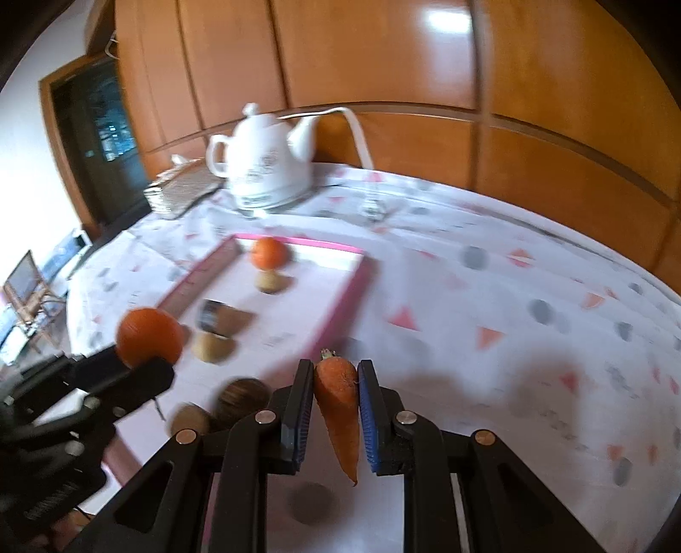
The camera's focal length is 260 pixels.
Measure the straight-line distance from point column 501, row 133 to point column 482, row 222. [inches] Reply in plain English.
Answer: Roughly 5.8 in in a straight line.
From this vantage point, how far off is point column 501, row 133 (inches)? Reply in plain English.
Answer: Looks like 10.7 in.
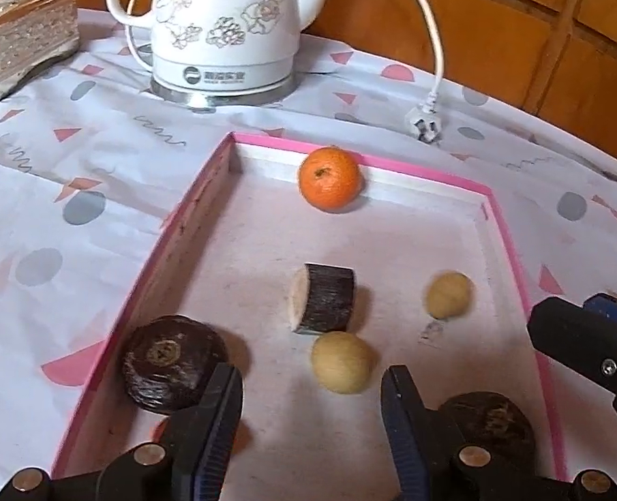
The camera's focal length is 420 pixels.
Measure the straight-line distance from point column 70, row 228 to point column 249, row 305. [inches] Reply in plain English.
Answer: Roughly 5.0 in in a straight line.
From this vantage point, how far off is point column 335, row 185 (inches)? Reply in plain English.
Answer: Looks like 9.9 in.
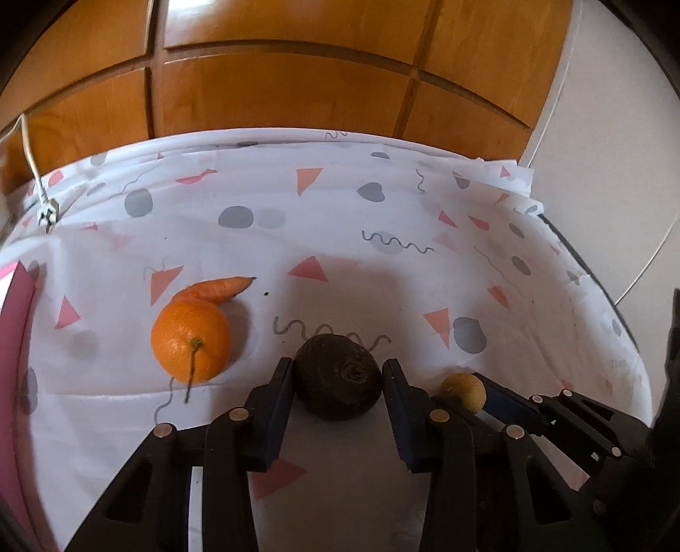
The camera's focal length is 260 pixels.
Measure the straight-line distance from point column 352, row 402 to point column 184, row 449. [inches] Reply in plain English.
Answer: Roughly 2.7 in in a straight line.
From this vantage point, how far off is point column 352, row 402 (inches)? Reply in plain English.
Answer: Looks like 4.1 in.
